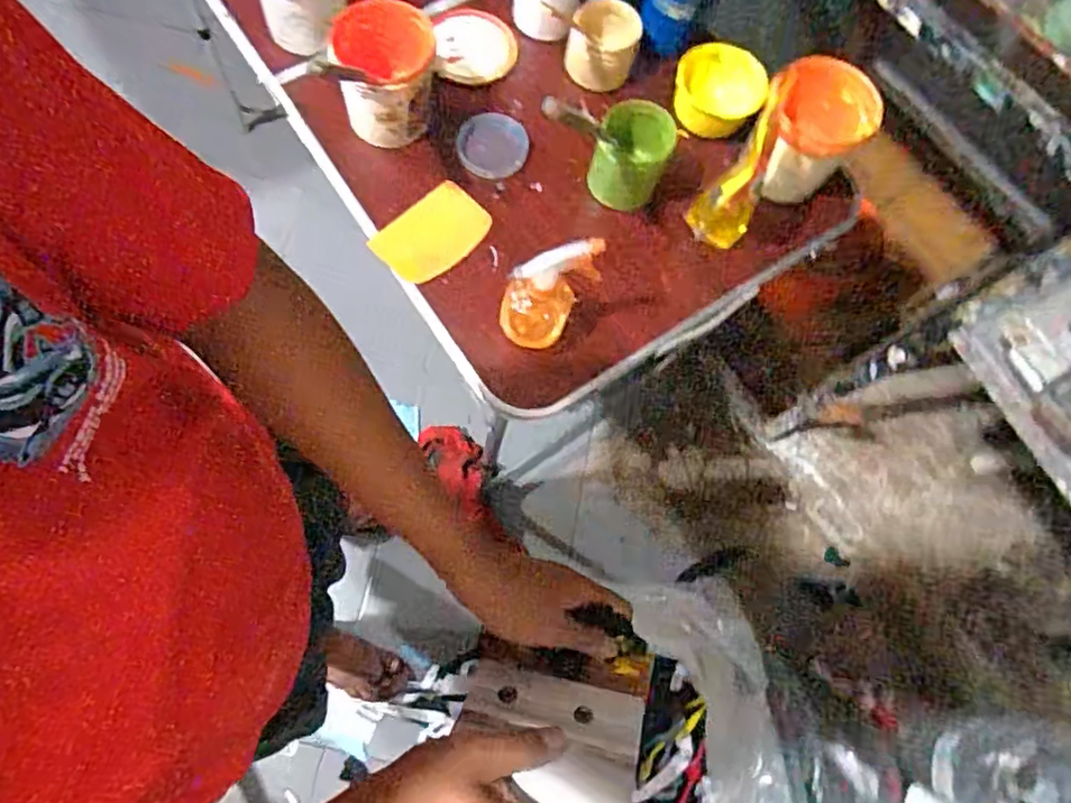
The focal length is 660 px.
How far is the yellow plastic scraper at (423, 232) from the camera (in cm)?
82.4
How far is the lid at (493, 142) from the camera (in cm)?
89.0
